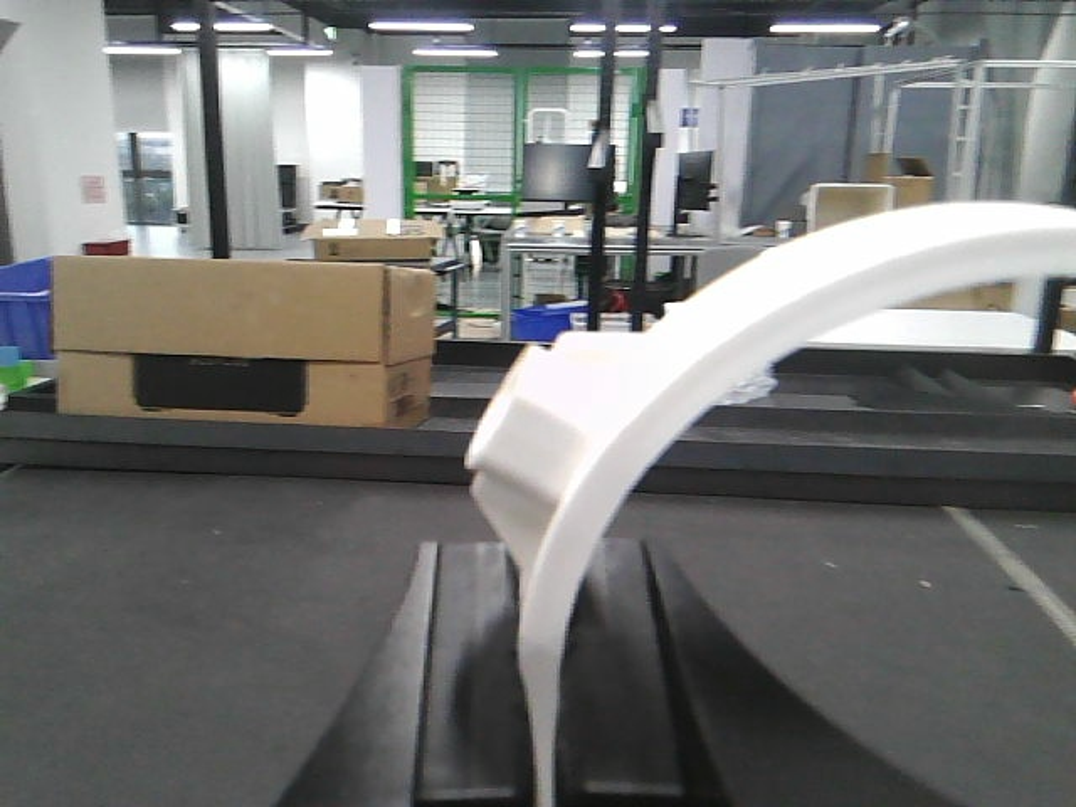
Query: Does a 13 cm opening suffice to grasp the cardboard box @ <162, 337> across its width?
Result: No
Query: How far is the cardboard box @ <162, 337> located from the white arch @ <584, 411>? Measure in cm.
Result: 108 cm
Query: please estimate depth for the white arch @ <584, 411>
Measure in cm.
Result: 9 cm
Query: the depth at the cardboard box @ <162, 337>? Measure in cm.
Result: 105 cm
